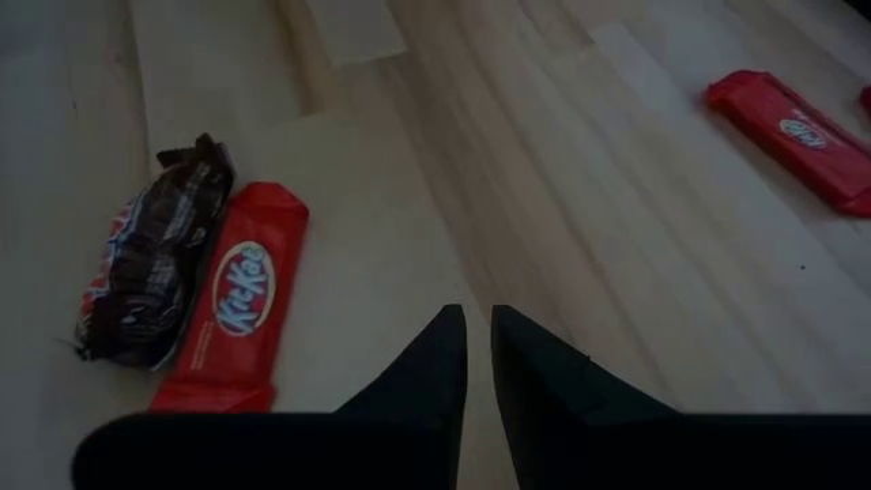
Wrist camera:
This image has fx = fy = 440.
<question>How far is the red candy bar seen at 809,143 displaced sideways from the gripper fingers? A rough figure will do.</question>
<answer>Right 15 cm.</answer>
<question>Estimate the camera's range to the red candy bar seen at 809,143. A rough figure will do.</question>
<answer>20 cm.</answer>
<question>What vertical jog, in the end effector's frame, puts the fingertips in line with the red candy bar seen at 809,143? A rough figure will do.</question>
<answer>Up 3 cm.</answer>
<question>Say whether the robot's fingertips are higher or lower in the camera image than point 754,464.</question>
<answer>Higher.</answer>
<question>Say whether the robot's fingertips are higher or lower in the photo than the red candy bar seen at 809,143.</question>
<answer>Lower.</answer>
